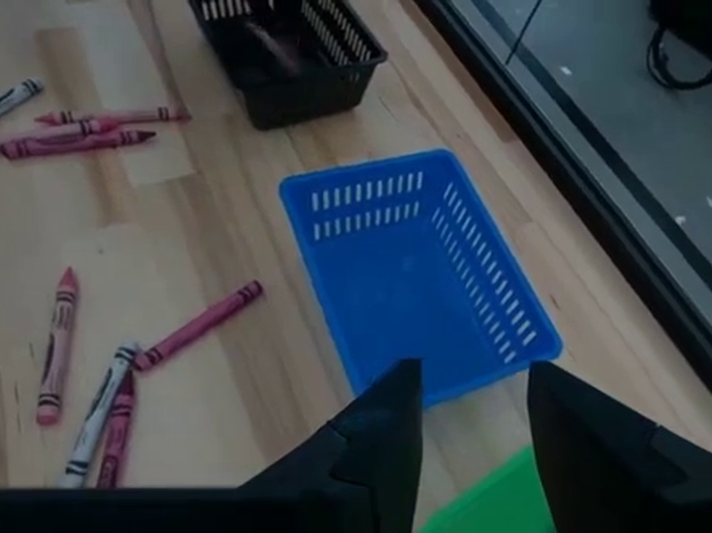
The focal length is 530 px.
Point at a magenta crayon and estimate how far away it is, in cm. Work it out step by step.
Position in the image: (220, 312)
Edges: (137, 366), (259, 286)
Span in pixels = √((259 − 137)² + (366 − 286)²) = 146 px
Real span ≈ 7.9 cm
Depth = focal length × real span / span in pixels = 530 × 7.9 / 146 = 28.7 cm
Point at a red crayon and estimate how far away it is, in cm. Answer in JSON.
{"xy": [57, 145], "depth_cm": 34.4}
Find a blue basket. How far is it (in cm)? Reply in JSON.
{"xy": [423, 291], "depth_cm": 34.6}
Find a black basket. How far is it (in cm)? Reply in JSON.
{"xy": [317, 26], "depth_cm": 44.1}
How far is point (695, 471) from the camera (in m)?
0.06
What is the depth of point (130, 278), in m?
0.31
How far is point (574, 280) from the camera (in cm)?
37.8
